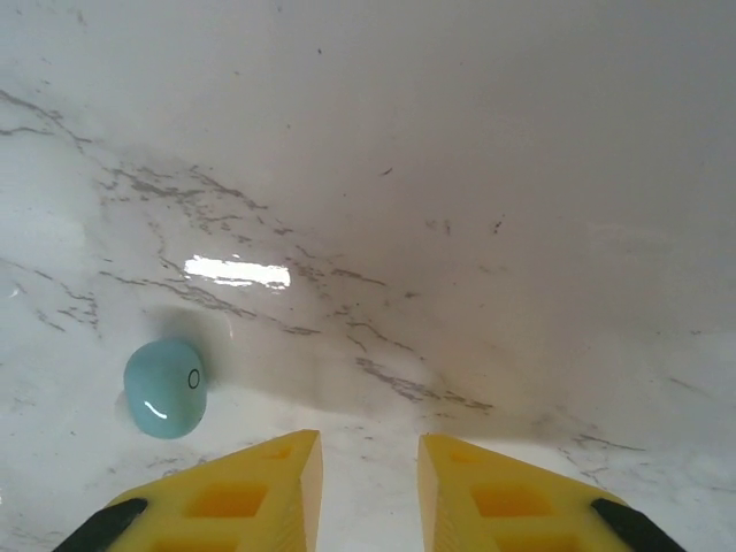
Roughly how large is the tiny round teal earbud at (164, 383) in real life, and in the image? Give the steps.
Real size: about 2.0 cm
Opposite edges: (154, 341), (178, 436)
Size in the image = sqrt((178 - 154)^2 + (436 - 341)^2) = 98 px
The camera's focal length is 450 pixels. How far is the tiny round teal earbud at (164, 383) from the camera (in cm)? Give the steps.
Distance = focal length * real size / size in the image = 450 * 2.0 / 98 = 9.2 cm
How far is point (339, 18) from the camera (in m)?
0.065
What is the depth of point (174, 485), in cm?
6.7
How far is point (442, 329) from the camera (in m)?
0.087
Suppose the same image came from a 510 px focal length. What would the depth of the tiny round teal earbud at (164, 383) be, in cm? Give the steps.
Distance = focal length * real size / size in the image = 510 * 2.0 / 98 = 10.4 cm
